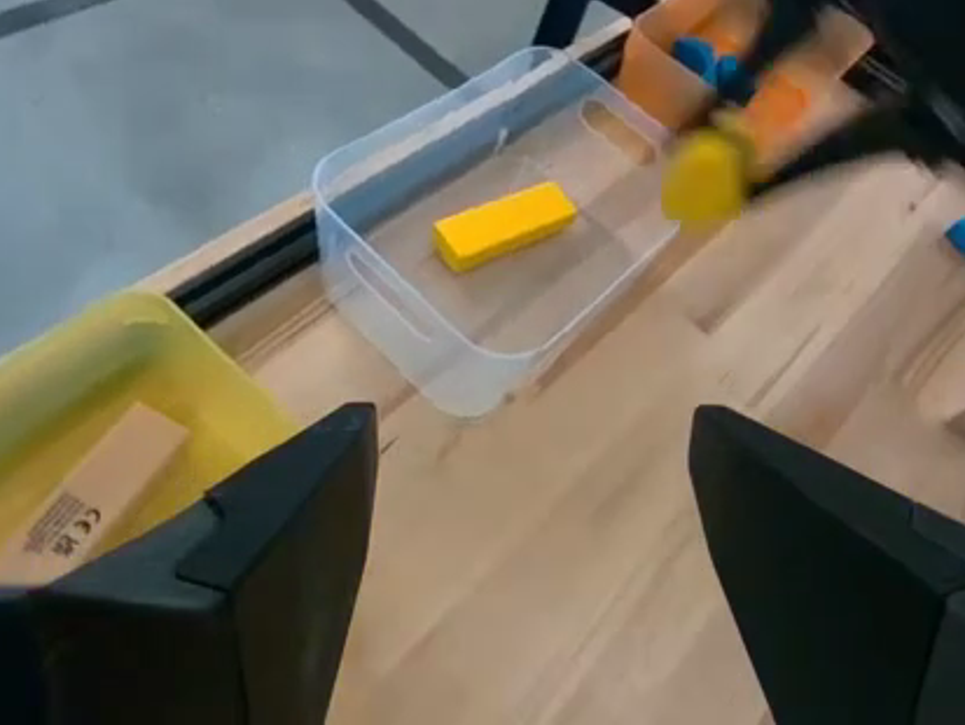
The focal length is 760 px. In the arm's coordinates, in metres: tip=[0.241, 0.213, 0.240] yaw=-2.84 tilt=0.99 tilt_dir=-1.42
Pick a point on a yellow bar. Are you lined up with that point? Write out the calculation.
Yellow bar: at (505, 228)
Where the gripper would land, going straight down: (373, 708)
Gap right in the image ≈ 0.057 m
Gap up in the image ≈ 0.256 m
Image right, in the arm's axes = (cos(yaw), sin(yaw)) = (cos(-2.84), sin(-2.84)) = (-0.955, -0.297)
Image up, in the arm's axes = (-sin(yaw), cos(yaw)) = (0.297, -0.955)
Move = gap right × image right + gap up × image up = 0.057 × (-0.955, -0.297) + 0.256 × (0.297, -0.955) = (0.022, -0.261) m
New position = tip + move = (0.241, 0.213) + (0.022, -0.261) = (0.263, -0.048) m
Length of the move = √(0.022² + (-0.261)²) = 0.262 m
Lined up (within 0.02 m)? 0.262 ≥ 0.02, so no
